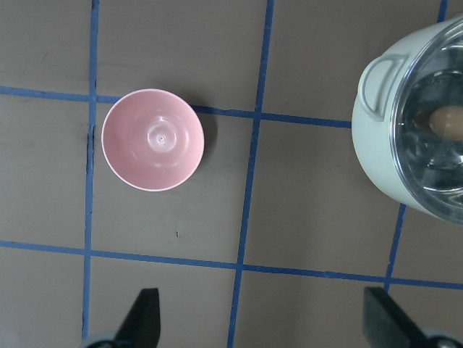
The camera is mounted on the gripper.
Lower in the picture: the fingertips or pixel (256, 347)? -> Pixel (256, 347).
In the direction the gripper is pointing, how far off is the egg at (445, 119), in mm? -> ~276mm.
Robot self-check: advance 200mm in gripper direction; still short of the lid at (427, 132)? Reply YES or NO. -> YES.
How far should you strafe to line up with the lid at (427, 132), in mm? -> Right by 246mm.
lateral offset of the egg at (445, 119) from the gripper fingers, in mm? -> Right by 259mm.
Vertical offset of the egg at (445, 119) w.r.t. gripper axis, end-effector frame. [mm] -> Up by 99mm.
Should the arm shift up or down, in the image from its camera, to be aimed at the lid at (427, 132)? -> Up.
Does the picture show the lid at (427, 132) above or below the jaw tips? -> Above.
